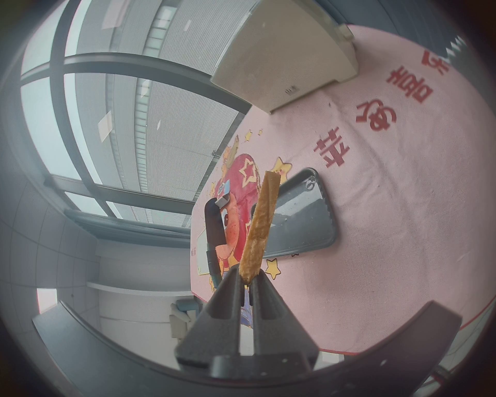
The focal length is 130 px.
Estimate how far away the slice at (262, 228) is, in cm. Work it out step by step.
Real span ~ 1.2 cm
Endpoints: (250, 225), (269, 230)
Span in pixels = sqrt((269 - 250)**2 + (230 - 225)**2) = 20 px
Depth = focal length * real span / span in pixels = 130 * 1.2 / 20 = 7.8 cm
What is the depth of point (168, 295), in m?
2.517
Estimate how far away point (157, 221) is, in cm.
201.0
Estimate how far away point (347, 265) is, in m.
0.118
